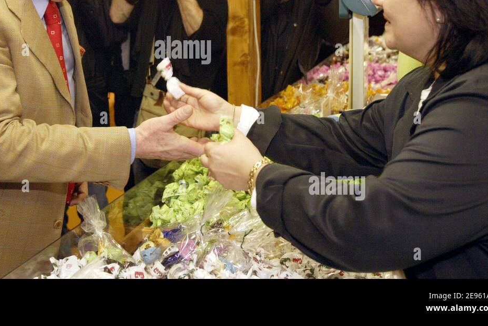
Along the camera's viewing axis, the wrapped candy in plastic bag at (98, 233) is 201.5 cm out.
